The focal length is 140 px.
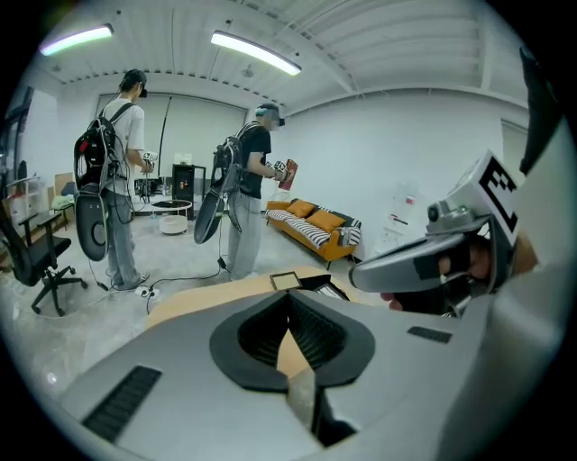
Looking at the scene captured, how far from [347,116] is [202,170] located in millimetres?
2894

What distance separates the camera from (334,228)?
6.245 feet

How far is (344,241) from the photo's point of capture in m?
1.535

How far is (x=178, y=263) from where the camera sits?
122.5cm

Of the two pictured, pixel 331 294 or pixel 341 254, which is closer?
pixel 331 294

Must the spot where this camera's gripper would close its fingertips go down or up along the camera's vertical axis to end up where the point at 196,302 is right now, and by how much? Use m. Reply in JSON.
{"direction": "down", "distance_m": 0.271}

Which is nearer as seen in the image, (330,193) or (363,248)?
(363,248)

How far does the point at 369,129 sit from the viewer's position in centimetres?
160.0

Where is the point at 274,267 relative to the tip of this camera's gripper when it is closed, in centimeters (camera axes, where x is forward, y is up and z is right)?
(142.1, -43.6, -15.9)

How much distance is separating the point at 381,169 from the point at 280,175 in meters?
1.467

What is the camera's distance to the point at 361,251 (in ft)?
6.139

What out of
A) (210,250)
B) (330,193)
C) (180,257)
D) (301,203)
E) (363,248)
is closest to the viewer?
(180,257)

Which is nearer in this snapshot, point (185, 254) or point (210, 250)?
point (185, 254)

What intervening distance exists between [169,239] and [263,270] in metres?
1.446

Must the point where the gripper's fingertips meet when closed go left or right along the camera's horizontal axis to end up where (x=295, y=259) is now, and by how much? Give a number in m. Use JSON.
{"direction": "right", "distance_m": 0.094}

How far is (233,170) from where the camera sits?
0.860 m

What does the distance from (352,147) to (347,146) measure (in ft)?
0.327

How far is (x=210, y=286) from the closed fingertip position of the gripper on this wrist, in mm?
629

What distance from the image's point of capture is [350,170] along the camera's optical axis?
1.930m

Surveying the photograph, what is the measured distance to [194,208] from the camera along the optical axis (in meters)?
2.470

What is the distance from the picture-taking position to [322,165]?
2.333 m

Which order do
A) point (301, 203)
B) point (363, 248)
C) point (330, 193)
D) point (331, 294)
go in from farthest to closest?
point (301, 203) > point (330, 193) > point (363, 248) > point (331, 294)

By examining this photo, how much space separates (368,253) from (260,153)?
1868 millimetres

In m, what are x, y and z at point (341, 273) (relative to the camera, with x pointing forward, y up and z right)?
(1.636, -0.615, 0.693)

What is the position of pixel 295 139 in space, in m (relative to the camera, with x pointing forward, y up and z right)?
(2.831, 2.011, 0.178)

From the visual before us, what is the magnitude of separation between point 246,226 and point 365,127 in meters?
2.220

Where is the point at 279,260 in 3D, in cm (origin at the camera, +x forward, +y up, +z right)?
(169.7, -44.6, -9.7)
